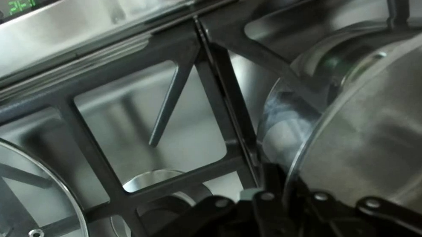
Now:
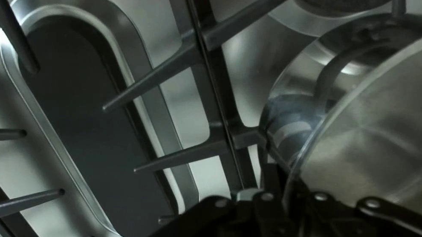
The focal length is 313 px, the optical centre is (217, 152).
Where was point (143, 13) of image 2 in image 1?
[217, 183]
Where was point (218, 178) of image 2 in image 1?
out of view
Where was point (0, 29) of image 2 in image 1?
hidden
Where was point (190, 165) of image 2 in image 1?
out of view
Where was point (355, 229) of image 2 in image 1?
on the gripper
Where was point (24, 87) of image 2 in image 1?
out of view
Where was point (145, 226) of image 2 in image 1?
out of view
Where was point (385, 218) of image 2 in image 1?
on the gripper
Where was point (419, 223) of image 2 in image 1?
on the gripper
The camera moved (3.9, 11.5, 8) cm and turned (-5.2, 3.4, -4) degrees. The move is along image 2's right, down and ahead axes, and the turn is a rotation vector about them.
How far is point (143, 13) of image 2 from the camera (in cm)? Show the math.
In image 1: (217, 183)
Lens distortion: small
Without the rotation = (217, 183) rotated by (5.2, -3.4, 4) degrees = (197, 154)
Shift in y = 154 - 13 = 141 px
Pixels from centre = 154 - 152 = 2 px
Depth = (focal length × move down - pixels from centre × move ahead) / shift = (313 × 11.5 - 2 × 8) / 141 = (3599.5 - 16) / 141 = 3583.5 / 141 = 25.4 cm
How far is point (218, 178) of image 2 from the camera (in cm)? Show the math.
In image 1: out of view, so can't triangulate
Estimated depth ≈ 33.5 cm
